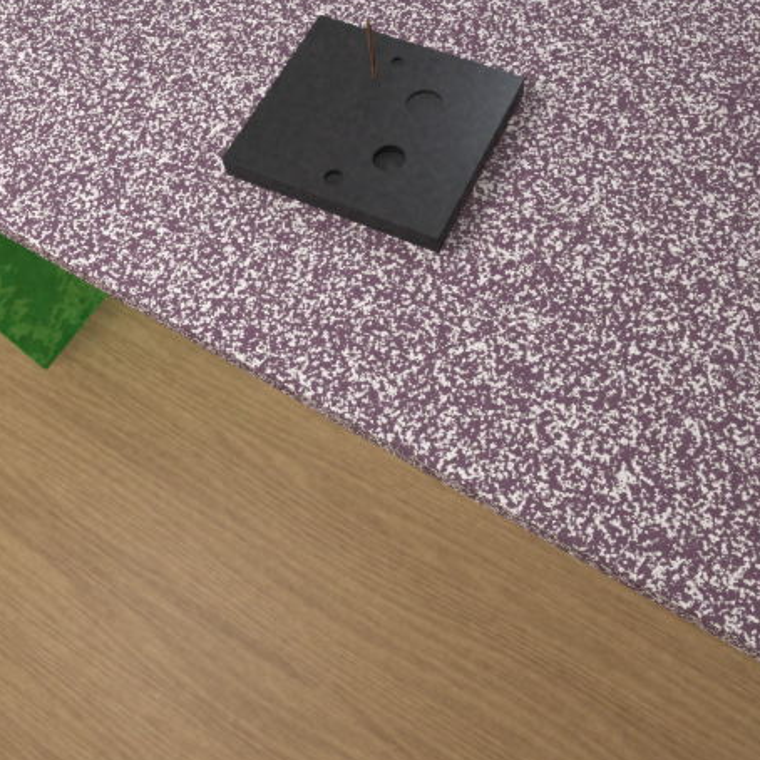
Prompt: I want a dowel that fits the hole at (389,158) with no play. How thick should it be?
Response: 3 centimeters.

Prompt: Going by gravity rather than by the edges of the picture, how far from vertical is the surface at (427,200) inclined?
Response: 90°.

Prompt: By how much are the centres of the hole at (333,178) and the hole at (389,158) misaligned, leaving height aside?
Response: 5 centimeters.

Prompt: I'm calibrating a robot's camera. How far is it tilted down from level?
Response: 67°.

